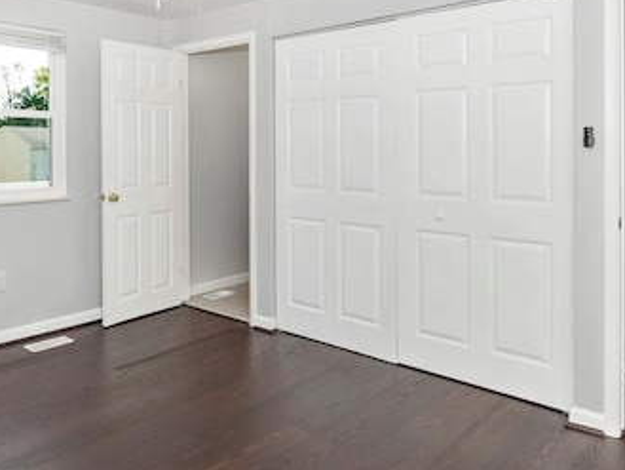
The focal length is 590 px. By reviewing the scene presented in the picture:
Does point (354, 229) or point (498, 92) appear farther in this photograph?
point (354, 229)

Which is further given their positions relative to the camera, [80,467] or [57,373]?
[57,373]

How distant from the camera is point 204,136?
5029 mm

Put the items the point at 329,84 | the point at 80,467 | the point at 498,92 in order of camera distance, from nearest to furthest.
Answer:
the point at 80,467, the point at 498,92, the point at 329,84

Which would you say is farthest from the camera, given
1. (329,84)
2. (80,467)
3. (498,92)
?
(329,84)

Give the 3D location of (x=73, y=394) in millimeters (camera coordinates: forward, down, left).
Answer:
(3056, 850, 1278)

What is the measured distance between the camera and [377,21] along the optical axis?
11.8 ft

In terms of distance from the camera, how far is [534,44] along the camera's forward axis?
3.13m

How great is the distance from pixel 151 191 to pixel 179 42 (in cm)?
125

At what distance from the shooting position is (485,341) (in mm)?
3489

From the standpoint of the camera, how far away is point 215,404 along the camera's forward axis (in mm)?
3075

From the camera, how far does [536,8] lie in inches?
122

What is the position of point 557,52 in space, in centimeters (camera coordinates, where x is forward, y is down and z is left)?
(307, -91, -117)

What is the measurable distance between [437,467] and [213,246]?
3.07 meters

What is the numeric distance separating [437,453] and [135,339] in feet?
6.87

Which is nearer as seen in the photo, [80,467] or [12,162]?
[80,467]

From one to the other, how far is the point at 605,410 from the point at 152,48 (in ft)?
11.6

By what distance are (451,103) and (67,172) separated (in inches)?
102

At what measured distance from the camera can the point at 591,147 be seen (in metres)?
2.98

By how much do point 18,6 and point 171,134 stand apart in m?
1.48

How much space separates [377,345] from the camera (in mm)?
3870

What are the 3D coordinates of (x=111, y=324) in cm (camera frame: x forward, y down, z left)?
(417, 65, 147)

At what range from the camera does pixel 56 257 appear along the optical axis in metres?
3.98
